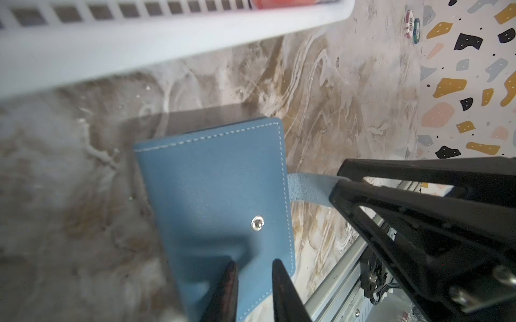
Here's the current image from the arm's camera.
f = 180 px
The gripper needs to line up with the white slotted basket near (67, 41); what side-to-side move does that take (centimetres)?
3.5 to the left
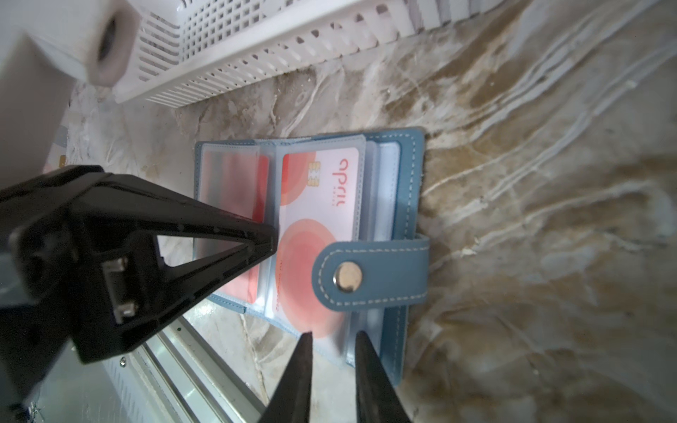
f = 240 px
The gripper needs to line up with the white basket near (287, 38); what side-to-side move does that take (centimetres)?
1.6 to the left
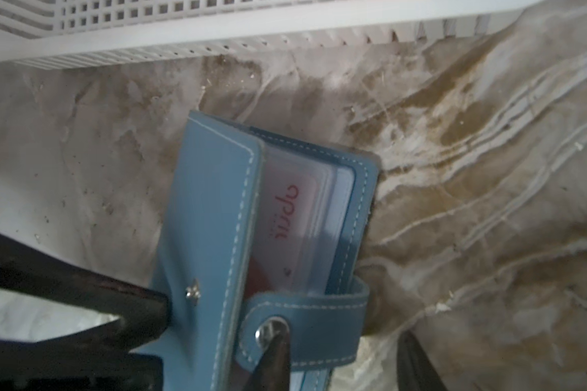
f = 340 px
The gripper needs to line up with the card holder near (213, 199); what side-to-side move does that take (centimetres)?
4.0 to the left
